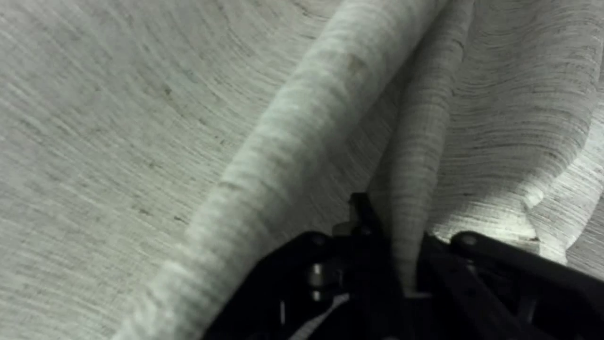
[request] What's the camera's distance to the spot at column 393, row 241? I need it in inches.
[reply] 5
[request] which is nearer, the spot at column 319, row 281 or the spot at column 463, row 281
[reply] spot at column 463, row 281
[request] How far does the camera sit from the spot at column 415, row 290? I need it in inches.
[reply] 4
